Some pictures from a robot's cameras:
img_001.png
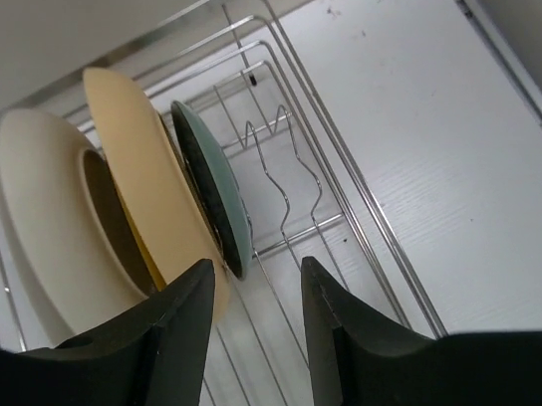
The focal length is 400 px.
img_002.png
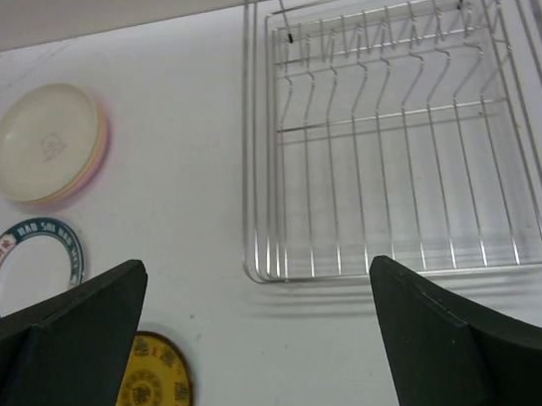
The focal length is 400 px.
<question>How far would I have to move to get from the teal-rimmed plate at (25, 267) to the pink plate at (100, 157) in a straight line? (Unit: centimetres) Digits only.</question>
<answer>19.3</answer>
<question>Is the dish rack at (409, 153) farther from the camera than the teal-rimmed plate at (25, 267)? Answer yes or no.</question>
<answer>No.</answer>
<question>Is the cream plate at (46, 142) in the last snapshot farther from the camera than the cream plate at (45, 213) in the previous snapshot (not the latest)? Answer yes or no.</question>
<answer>Yes.</answer>
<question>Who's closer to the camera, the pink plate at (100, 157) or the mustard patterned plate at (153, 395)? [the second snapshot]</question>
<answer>mustard patterned plate</answer>
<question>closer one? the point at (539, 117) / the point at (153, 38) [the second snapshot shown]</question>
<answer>point at (539, 117)</answer>
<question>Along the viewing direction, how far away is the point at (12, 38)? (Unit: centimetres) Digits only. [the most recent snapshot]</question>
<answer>74.3</answer>
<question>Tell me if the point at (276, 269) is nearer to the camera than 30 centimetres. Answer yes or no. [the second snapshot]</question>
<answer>No.</answer>
